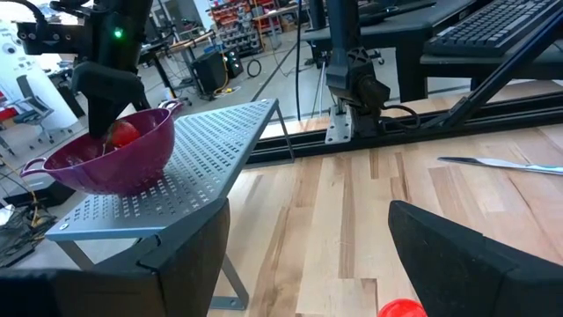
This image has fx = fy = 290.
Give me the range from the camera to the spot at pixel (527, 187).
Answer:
Estimated at 36.1 centimetres.
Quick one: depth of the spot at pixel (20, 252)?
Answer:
Roughly 218.4 centimetres.
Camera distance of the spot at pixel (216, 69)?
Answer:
It's about 429.0 centimetres away.
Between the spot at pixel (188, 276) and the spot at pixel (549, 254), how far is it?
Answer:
~36.9 centimetres
